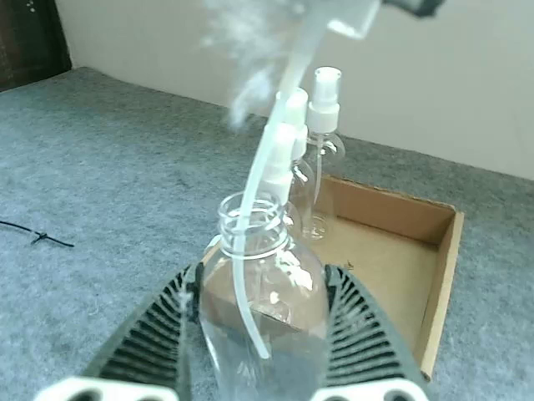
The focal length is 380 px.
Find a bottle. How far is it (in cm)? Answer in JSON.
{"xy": [284, 280], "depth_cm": 11.2}
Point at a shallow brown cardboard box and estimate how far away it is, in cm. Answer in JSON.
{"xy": [397, 240], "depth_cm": 32.7}
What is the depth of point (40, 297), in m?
0.28
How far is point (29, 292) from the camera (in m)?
0.28
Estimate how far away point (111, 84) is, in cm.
63.0
